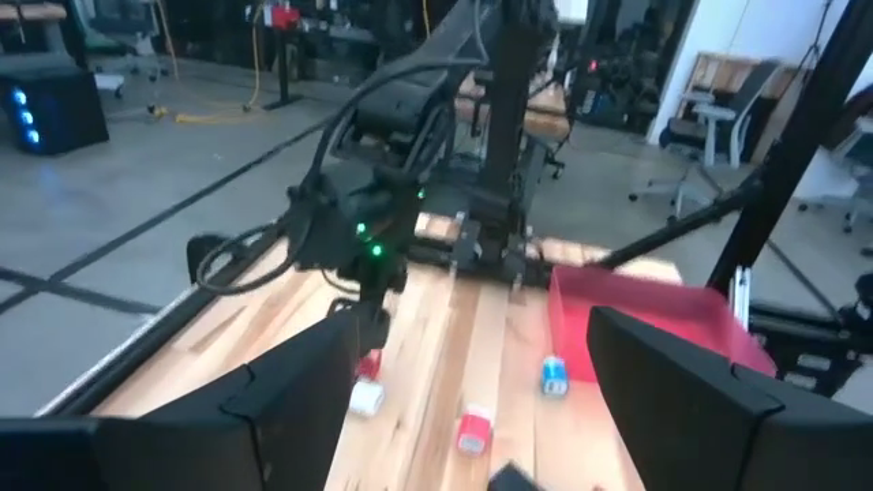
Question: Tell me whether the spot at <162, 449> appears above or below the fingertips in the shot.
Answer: below

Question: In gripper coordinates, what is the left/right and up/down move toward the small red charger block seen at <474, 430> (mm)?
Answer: right: 24 millimeters, down: 271 millimeters

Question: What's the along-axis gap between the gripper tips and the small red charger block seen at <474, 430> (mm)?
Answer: 264 millimeters

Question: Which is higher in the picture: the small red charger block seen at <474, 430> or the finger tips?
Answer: the finger tips

